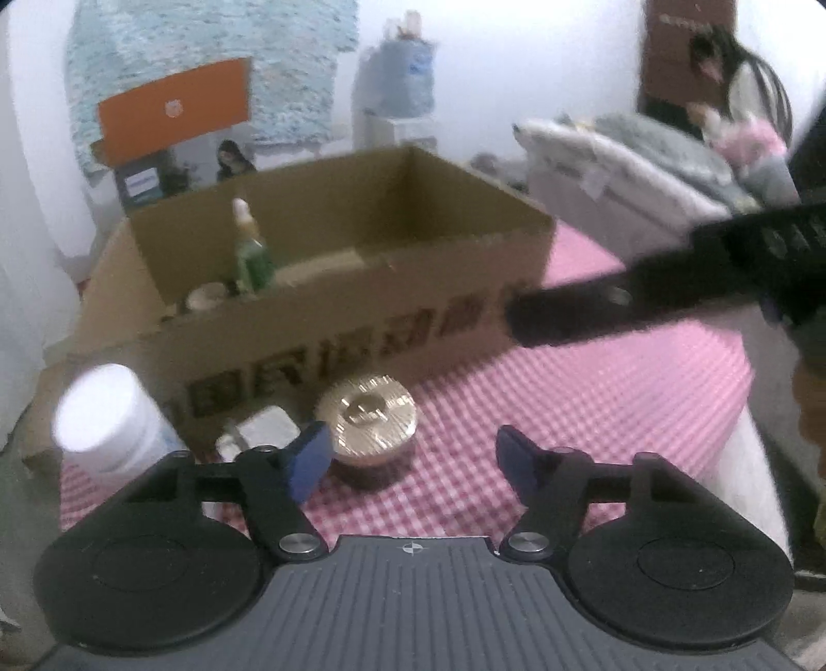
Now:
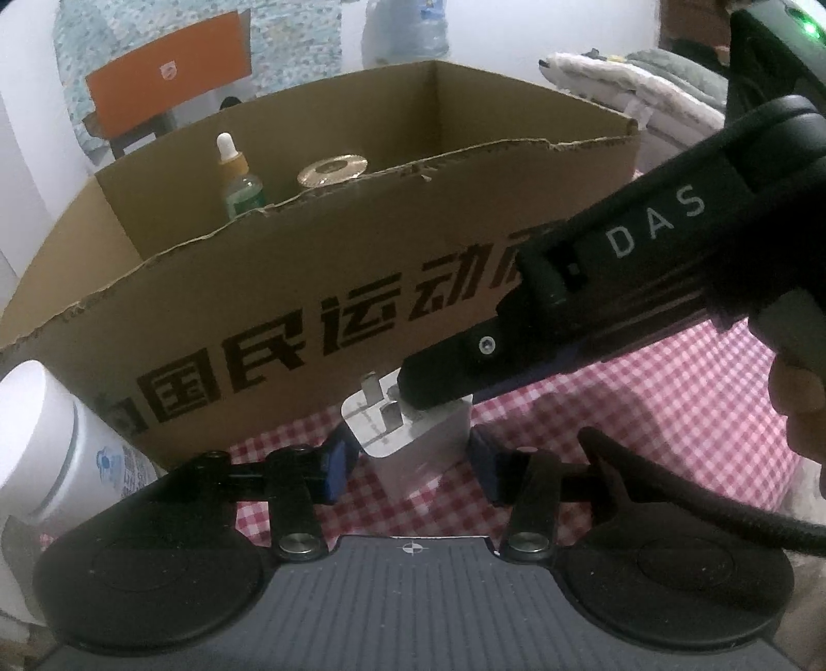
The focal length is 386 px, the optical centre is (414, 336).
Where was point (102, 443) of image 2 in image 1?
[161, 426]
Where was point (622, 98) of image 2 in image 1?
[584, 164]
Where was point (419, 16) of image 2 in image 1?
[409, 71]
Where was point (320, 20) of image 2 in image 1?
[316, 69]
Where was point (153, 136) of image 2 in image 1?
[155, 170]
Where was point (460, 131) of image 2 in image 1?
[427, 209]
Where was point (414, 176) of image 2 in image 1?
[383, 270]
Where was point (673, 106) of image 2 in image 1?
[629, 174]
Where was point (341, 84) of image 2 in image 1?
[335, 165]
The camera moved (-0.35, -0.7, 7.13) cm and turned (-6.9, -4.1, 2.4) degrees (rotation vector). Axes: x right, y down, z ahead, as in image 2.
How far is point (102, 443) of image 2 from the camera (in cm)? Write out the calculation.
In image 1: (161, 426)
Lens distortion: too large to triangulate
Estimated depth ≈ 9.5 cm
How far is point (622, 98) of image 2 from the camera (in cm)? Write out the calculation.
In image 1: (584, 164)
Lens distortion: too large to triangulate
Estimated depth ≈ 49.4 cm
